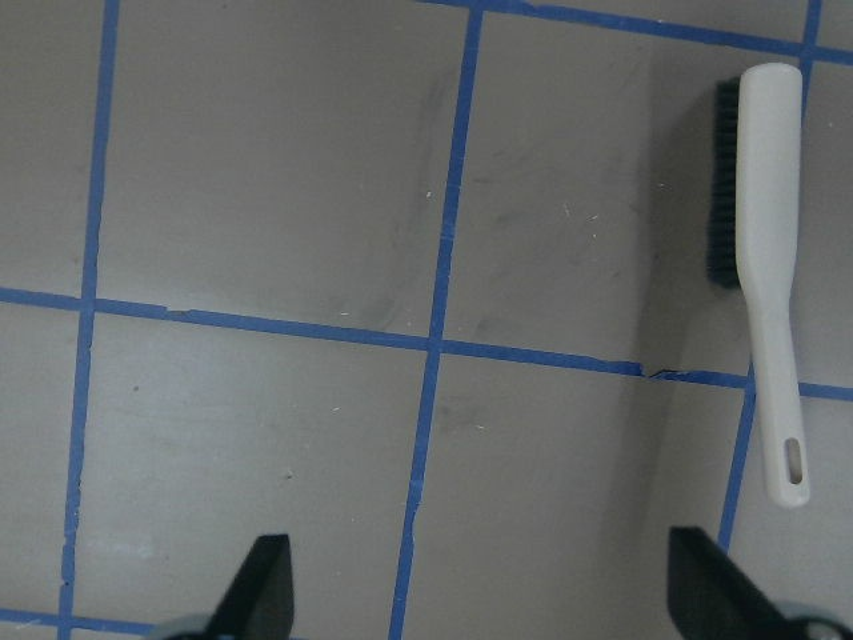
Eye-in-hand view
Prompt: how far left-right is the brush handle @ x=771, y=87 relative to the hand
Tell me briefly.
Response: Probably 198 millimeters right.

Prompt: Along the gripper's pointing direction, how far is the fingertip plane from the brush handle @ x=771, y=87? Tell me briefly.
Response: 245 millimeters from the fingertips.

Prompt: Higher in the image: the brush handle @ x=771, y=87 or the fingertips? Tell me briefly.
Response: The brush handle @ x=771, y=87 is higher in the image.

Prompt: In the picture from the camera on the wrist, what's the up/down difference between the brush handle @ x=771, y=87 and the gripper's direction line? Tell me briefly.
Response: Shift 179 millimeters up to line up.

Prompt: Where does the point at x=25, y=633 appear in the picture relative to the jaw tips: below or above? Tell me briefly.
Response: The point at x=25, y=633 appears below the jaw tips in the picture.

